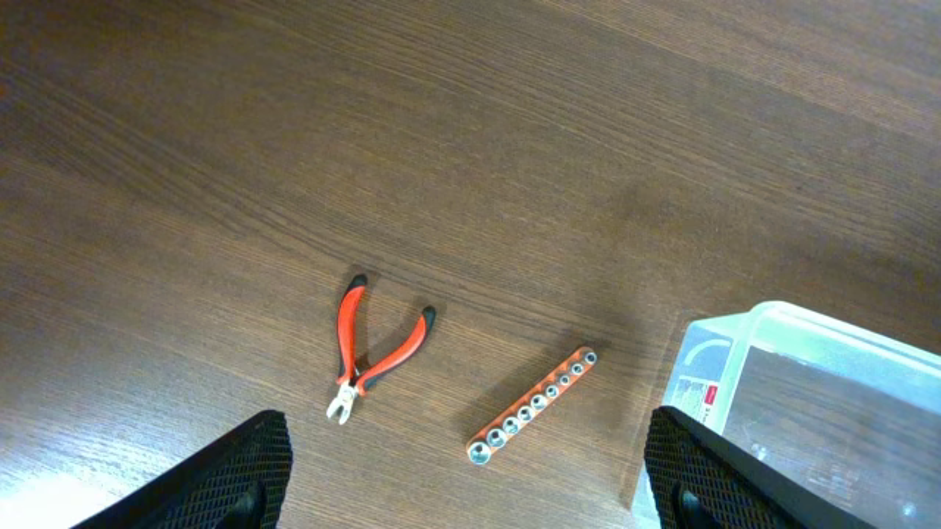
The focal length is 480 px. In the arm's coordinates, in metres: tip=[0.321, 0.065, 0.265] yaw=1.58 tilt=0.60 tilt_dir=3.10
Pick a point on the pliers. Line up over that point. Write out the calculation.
Pliers: at (355, 382)
Going straight down, the gripper lands at: (457, 360)
Offset right in the picture ≈ -0.076 m
Offset up in the picture ≈ -0.017 m
Picture right, in the arm's axes = (cos(yaw), sin(yaw)) = (cos(1.58), sin(1.58)) = (-0.009, 1.000)
Picture up, in the arm's axes = (-sin(yaw), cos(yaw)) = (-1.000, -0.009)
Move = offset right * picture right + offset up * picture up = -0.076 * (-0.009, 1.000) + (-0.017) * (-1.000, -0.009) = (0.018, -0.076) m
Goal = tip + move = (0.321, 0.065) + (0.018, -0.076) = (0.339, -0.011) m
Distance to move = sqrt(0.018^2 + (-0.076)^2) = 0.078 m
Lined up to begin with (within 0.02 m)? 0.078 >= 0.02, so no
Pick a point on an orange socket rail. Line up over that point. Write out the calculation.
Orange socket rail: at (521, 413)
Going straight down, the gripper lands at: (457, 360)
Offset right in the picture ≈ 0.050 m
Offset up in the picture ≈ -0.038 m
Picture right, in the arm's axes = (cos(yaw), sin(yaw)) = (cos(1.58), sin(1.58)) = (-0.009, 1.000)
Picture up, in the arm's axes = (-sin(yaw), cos(yaw)) = (-1.000, -0.009)
Move = offset right * picture right + offset up * picture up = 0.050 * (-0.009, 1.000) + (-0.038) * (-1.000, -0.009) = (0.038, 0.050) m
Goal = tip + move = (0.321, 0.065) + (0.038, 0.050) = (0.359, 0.115) m
Distance to move = sqrt(0.038^2 + 0.050^2) = 0.063 m
Lined up to begin with (within 0.02 m)? 0.063 >= 0.02, so no
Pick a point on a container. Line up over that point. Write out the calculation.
Container: at (812, 390)
Going straight down, the gripper lands at: (457, 360)
Offset right in the picture ≈ 0.284 m
Offset up in the picture ≈ -0.021 m
Picture right, in the arm's axes = (cos(yaw), sin(yaw)) = (cos(1.58), sin(1.58)) = (-0.009, 1.000)
Picture up, in the arm's axes = (-sin(yaw), cos(yaw)) = (-1.000, -0.009)
Move = offset right * picture right + offset up * picture up = 0.284 * (-0.009, 1.000) + (-0.021) * (-1.000, -0.009) = (0.018, 0.284) m
Goal = tip + move = (0.321, 0.065) + (0.018, 0.284) = (0.339, 0.349) m
Distance to move = sqrt(0.018^2 + 0.284^2) = 0.285 m
Lined up to begin with (within 0.02 m)? 0.285 >= 0.02, so no
